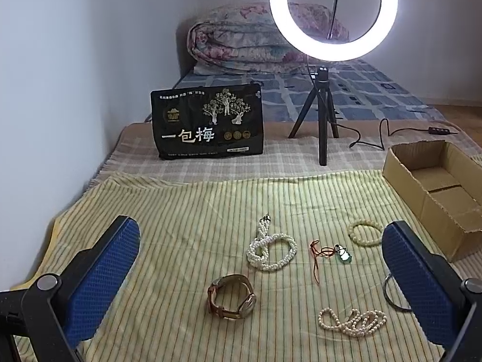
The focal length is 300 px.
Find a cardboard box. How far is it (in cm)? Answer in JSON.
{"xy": [466, 209], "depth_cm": 43.8}
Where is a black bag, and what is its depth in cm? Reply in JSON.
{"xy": [201, 120], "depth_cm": 62.0}
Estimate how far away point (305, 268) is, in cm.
36.9
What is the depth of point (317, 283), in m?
0.345
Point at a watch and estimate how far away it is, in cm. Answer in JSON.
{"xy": [223, 281], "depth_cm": 33.6}
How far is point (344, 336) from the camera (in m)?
0.272
